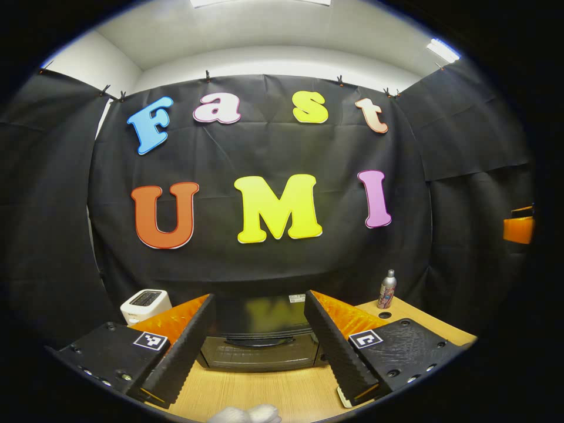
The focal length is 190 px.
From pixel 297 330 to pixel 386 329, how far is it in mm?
296

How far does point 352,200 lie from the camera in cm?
77.1

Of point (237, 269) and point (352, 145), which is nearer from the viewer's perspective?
point (237, 269)

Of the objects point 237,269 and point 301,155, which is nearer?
point 237,269

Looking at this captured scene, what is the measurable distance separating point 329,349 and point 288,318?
1.049ft

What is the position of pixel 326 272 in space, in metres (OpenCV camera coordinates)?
(0.187, 0.279, 0.710)

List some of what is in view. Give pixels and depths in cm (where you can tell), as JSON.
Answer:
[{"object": "black electric oven", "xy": [260, 346], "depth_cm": 26.0}, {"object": "white toaster", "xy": [146, 304], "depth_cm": 38.2}, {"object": "wooden table", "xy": [264, 390]}]

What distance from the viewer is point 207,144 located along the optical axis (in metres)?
0.71

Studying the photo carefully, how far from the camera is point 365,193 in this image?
2.550 ft

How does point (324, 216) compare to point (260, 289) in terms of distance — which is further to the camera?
point (324, 216)

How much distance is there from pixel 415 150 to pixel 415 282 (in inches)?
34.04

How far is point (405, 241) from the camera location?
2.603 feet

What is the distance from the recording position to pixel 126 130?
0.61 meters

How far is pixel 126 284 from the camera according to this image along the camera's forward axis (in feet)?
1.84

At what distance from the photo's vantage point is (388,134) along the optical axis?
85.3 cm

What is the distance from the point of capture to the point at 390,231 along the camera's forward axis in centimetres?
78.2

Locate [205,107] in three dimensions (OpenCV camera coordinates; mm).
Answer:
(-344, -566, 712)

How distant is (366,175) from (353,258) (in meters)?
0.42
